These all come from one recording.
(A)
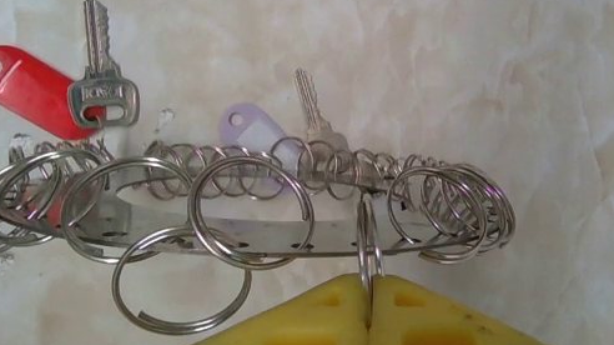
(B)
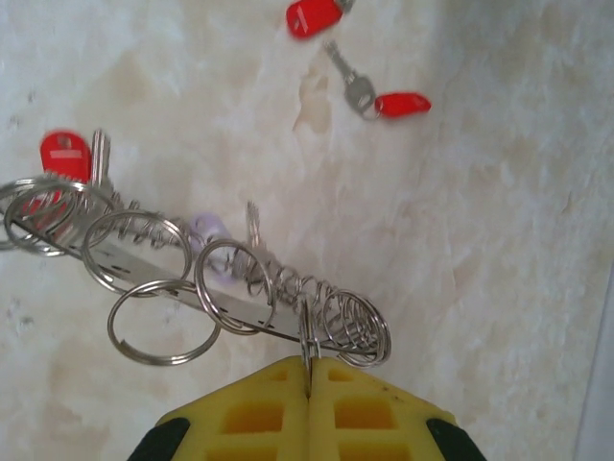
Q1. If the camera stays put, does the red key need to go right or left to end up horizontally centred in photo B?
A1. Right

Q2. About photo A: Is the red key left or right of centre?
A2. Left

